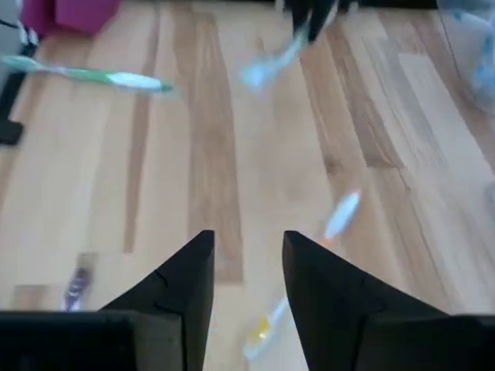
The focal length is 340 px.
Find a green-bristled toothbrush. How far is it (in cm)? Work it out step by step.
Position in the image: (129, 80)
Edges: (2, 60), (173, 87)
Size in pixels = sqrt((173 - 2)^2 + (87 - 60)^2) = 173 px
Actual size ≈ 18.8 cm
Distance = focal length * actual size / size in pixels = 340 * 18.8 / 173 = 36.9 cm
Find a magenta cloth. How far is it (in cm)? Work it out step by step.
Position in the image: (48, 15)
Edges: (20, 18), (111, 18)
Size in pixels = 111 - 20 = 91 px
Actual size ≈ 10.6 cm
Distance = focal length * actual size / size in pixels = 340 * 10.6 / 91 = 39.6 cm
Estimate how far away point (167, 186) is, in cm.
30.9
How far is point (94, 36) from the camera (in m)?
0.418
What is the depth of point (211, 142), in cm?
33.9
